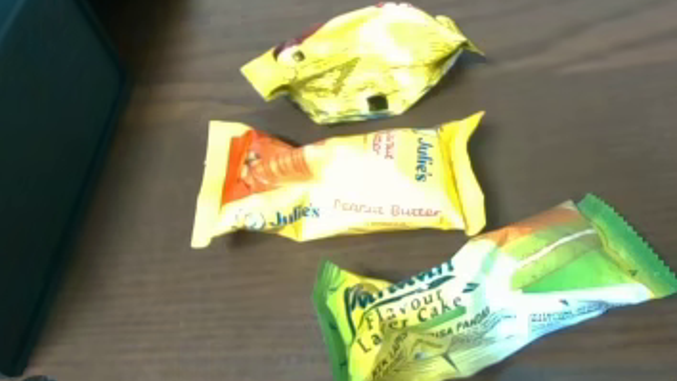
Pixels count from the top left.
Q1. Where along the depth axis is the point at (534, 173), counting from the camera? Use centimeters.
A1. 26.1 centimetres.

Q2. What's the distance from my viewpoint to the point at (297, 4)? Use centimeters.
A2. 37.0 centimetres.

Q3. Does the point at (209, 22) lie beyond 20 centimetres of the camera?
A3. Yep.

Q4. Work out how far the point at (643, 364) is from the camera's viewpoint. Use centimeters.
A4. 20.3 centimetres.

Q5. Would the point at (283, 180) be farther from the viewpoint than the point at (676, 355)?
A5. Yep.

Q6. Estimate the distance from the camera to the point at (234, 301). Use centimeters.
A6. 25.1 centimetres.

